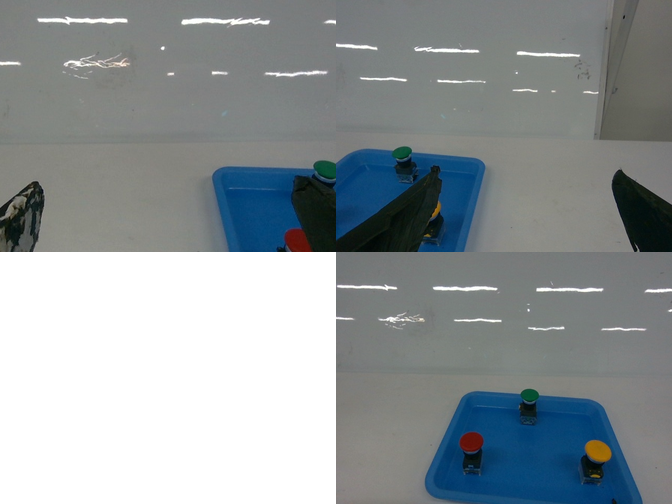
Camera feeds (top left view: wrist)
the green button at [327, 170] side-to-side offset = right by 25.0 cm
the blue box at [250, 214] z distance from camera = 44.7 cm
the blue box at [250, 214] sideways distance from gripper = right by 15.0 cm
